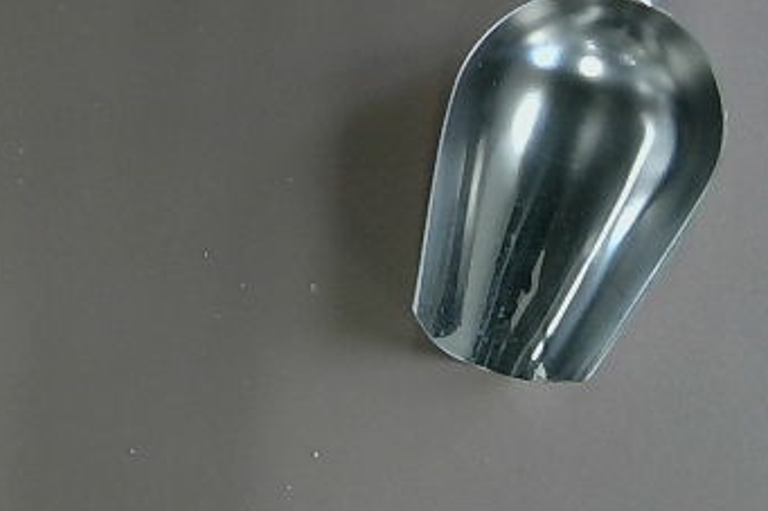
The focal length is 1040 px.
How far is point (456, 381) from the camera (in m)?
0.397
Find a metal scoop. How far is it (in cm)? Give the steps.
Pixel: (579, 145)
Opposite edges: (516, 9), (721, 112)
Apparent size = √((721 - 516)² + (112 - 9)²) = 229 px
Actual size ≈ 7.9 cm
Depth = focal length · actual size / apparent size = 1040 · 7.9 / 229 = 35.9 cm
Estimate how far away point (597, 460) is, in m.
0.394
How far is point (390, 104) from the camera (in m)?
0.404
